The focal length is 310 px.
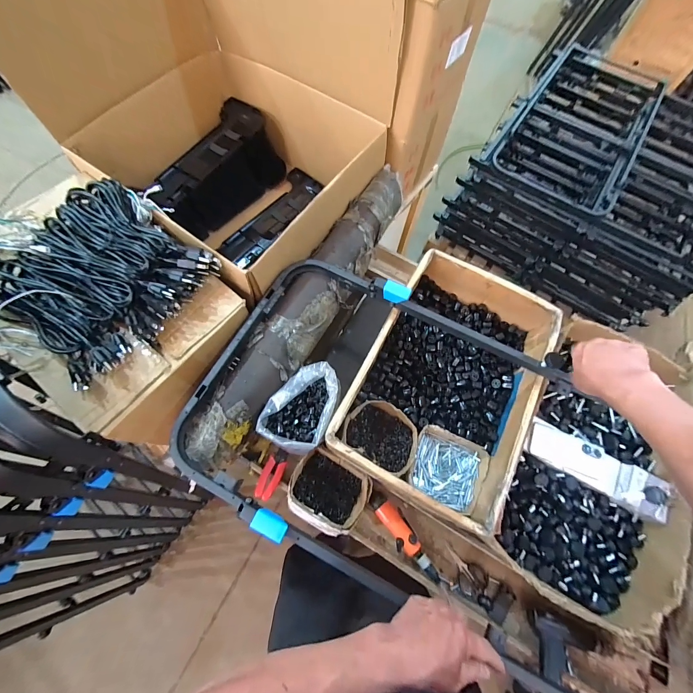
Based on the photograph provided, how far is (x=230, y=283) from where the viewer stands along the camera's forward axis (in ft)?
2.104

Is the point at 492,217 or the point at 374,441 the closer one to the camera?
the point at 374,441

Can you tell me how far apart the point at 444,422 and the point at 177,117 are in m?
1.089

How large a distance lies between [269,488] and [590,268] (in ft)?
6.119

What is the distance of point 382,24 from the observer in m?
0.600

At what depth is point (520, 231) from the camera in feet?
5.020

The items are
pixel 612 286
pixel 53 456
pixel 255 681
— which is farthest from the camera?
pixel 612 286

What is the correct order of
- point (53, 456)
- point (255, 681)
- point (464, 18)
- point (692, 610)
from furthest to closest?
point (464, 18)
point (692, 610)
point (53, 456)
point (255, 681)

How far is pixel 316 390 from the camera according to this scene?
67.0 cm

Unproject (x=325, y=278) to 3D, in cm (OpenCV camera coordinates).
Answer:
(-4.8, -15.3, 69.9)

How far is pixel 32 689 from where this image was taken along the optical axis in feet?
3.605

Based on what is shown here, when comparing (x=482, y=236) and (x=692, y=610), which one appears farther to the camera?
(x=482, y=236)

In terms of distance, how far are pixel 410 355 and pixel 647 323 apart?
4.298 ft

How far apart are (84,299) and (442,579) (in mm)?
944

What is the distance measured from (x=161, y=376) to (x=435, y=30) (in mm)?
831

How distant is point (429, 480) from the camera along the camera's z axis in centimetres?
67.9

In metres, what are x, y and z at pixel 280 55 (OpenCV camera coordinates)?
(-0.165, -0.732, 0.775)

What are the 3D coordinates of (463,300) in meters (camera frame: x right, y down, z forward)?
(0.318, -0.124, 0.840)

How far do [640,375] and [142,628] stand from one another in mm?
1726

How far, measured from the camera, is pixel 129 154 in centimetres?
80.7

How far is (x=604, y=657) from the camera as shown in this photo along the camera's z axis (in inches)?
25.41

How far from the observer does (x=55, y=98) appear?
0.653 meters

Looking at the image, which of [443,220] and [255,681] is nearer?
[255,681]
